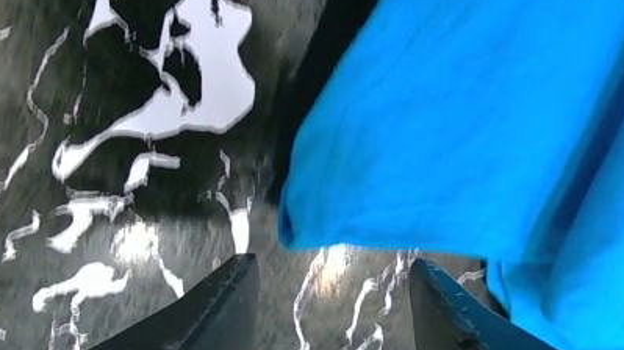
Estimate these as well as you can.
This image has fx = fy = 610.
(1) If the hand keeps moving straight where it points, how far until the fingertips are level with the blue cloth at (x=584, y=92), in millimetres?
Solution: The blue cloth is 57 mm ahead.
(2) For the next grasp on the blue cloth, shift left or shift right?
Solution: I'm going with right.
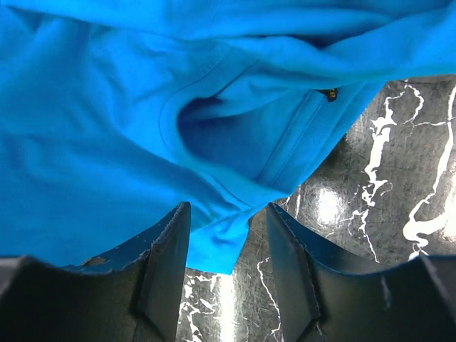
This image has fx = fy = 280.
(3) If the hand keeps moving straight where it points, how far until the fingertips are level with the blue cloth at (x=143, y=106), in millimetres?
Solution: The blue cloth is 70 mm ahead.
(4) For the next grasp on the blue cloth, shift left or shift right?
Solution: I'm going with left.
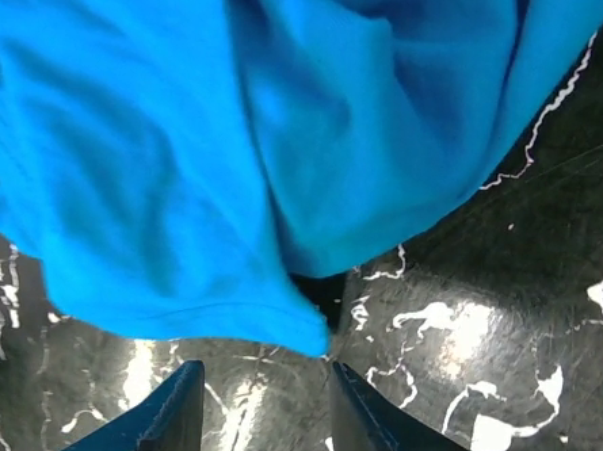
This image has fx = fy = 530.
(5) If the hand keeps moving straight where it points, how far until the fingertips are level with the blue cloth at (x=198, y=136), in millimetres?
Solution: The blue cloth is 38 mm ahead.
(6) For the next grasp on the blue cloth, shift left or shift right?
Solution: I'm going with left.
